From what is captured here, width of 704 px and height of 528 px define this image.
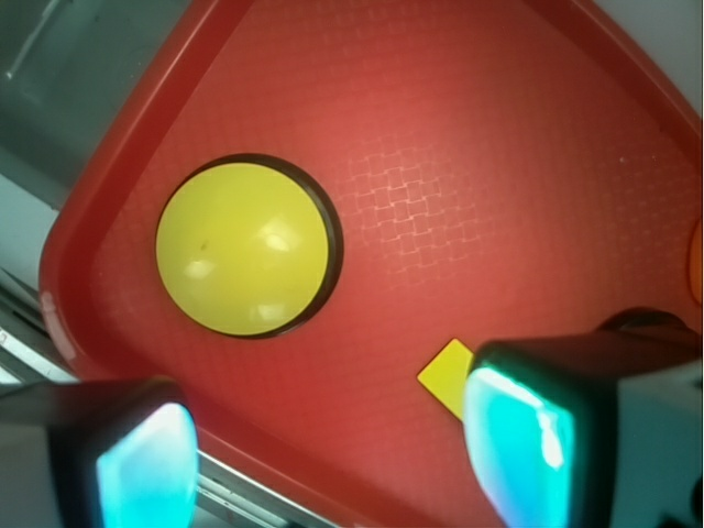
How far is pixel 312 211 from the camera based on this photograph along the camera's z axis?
5.73 inches

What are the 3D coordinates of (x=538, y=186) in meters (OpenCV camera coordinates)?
(0.108, -0.044, 0.187)

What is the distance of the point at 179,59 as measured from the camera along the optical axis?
6.14 inches

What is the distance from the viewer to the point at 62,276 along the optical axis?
0.16 metres

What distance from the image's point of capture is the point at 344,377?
19.0 centimetres

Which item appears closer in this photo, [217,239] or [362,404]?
[217,239]

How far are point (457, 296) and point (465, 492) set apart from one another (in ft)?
0.38

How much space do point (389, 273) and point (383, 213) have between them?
3.0 centimetres

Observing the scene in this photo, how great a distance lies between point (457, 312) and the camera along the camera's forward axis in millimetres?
190

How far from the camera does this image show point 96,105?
0.18 meters

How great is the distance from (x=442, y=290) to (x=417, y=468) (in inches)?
3.95

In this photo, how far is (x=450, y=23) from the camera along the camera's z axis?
17.7 centimetres

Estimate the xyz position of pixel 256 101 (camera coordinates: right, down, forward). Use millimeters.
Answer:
(-38, -81, 173)

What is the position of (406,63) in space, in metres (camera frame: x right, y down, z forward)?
(0.036, -0.103, 0.177)

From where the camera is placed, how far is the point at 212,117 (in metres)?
0.17

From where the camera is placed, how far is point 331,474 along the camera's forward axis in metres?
0.19

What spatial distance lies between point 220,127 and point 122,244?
7.6 centimetres

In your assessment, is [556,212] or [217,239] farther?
[556,212]

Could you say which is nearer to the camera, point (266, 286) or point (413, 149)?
point (266, 286)

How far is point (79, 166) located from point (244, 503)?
198 mm

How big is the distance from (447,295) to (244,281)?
0.344 feet
